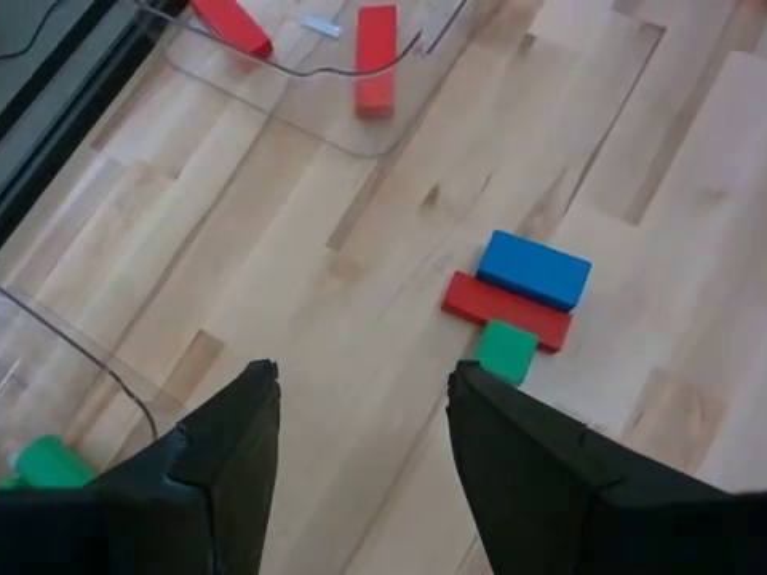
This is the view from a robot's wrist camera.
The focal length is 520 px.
Prompt: If someone blew on the green block near x=507, y=345 from the side facing the middle of the photo, which way would it drift in the image, right or left?
Response: right

Prompt: Would cropping away the left half of this picture keep the blue block near x=528, y=269 in view?
Response: yes

Prompt: Swinging the camera left or right would put the blue block near x=528, y=269 closer to the centre of view. Which is it?
Response: right

Prompt: Should the camera swing left or right to bring the green block near x=507, y=345 toward the centre of the view?
Response: right

